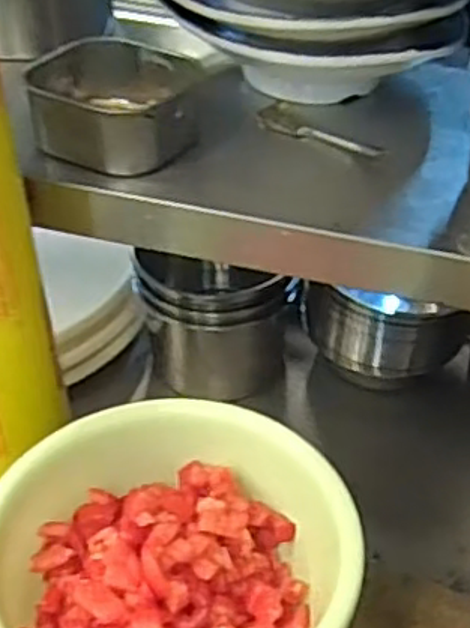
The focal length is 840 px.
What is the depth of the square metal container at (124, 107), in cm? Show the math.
Opposite edges: (23, 76), (203, 76)
Real size ~ 12.6 cm
Size in pixels = 203 - 23 = 180 px
Distance = focal length * real size / size in pixels = 840 * 12.6 / 180 = 58.8 cm
